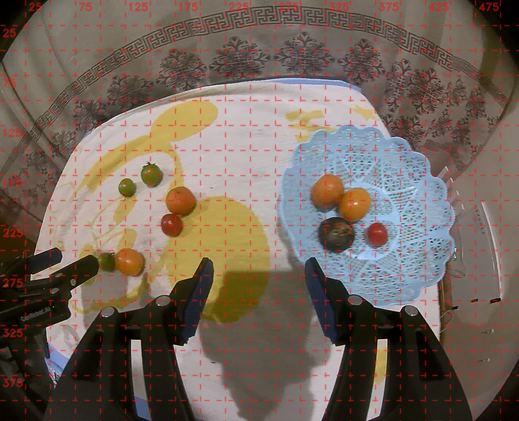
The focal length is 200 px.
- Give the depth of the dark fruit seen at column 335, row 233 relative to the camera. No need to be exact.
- 0.19 meters
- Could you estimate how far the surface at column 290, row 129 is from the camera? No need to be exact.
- 0.29 meters
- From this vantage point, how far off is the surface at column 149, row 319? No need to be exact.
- 0.06 meters
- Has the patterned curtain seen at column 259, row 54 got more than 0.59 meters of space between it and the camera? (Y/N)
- N
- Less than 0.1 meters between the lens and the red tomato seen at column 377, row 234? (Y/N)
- N
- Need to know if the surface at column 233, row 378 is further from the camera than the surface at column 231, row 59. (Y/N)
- N
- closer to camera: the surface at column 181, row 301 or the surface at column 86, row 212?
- the surface at column 181, row 301
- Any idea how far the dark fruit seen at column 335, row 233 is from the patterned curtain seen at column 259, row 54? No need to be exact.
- 0.44 meters
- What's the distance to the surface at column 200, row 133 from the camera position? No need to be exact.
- 0.32 meters
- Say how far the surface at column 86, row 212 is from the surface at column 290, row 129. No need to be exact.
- 0.40 meters
